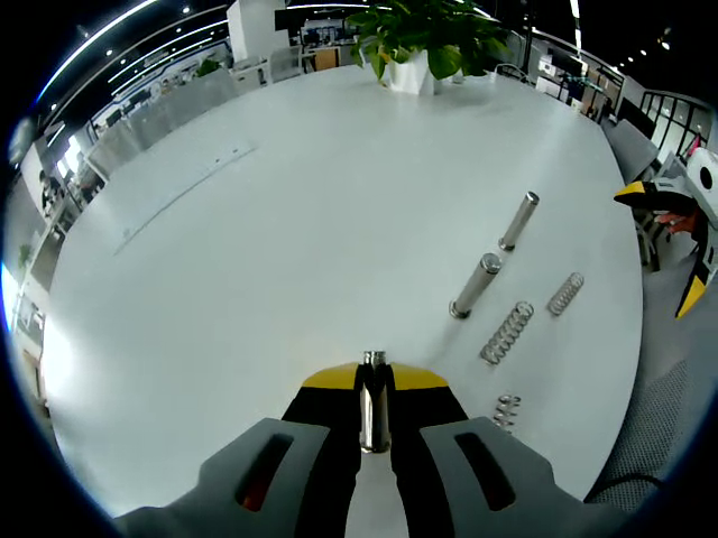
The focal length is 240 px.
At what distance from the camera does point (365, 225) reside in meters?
0.20

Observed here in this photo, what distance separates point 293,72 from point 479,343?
3.15 metres

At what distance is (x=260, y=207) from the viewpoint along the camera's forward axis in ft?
0.74

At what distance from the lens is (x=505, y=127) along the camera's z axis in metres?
0.37

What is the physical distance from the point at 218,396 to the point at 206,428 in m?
0.03

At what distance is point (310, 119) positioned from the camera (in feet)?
1.22

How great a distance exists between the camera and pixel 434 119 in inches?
14.22

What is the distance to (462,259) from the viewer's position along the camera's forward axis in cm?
18.1

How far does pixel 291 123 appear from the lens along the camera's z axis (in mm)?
368

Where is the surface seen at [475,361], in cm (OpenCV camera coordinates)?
(6.9, 6.5, 13.4)

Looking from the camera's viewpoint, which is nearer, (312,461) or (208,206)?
(312,461)

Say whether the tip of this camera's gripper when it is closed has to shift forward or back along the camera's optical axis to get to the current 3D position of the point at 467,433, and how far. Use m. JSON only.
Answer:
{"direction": "back", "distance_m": 0.065}

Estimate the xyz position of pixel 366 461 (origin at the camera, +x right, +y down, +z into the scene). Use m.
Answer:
(-0.001, 0.115, 0.101)

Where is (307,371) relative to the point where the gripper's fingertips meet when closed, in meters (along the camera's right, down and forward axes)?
(-0.041, 0.011, 0.019)

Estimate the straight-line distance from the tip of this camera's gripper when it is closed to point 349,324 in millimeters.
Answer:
44

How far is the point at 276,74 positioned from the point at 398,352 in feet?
9.99

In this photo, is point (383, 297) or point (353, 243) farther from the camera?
point (353, 243)

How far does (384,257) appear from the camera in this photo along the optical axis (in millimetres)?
184

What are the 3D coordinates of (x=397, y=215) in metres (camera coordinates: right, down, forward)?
(0.026, -0.041, 0.211)

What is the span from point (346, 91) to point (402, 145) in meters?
0.36

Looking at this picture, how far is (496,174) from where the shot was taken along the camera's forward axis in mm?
256

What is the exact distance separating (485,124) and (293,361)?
0.48 meters

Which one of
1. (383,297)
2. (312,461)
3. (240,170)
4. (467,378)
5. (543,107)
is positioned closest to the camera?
(312,461)

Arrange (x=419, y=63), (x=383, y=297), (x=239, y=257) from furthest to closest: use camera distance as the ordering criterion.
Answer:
(x=419, y=63) → (x=239, y=257) → (x=383, y=297)

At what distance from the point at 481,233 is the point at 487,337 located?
0.10 meters

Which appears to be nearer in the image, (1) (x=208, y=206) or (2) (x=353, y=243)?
(2) (x=353, y=243)

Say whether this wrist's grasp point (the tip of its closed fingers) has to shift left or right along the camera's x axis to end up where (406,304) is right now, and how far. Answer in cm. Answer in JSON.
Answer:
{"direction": "right", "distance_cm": 2.3}
